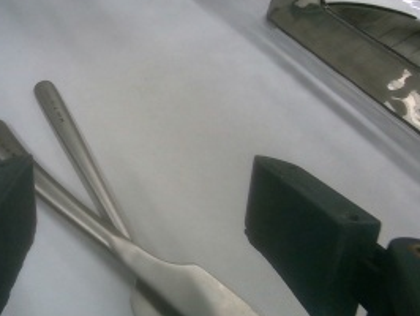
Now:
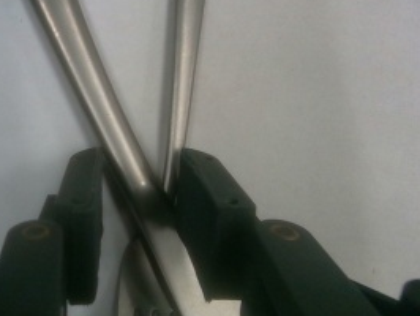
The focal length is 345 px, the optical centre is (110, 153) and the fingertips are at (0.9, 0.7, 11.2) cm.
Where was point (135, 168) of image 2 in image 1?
[107, 233]
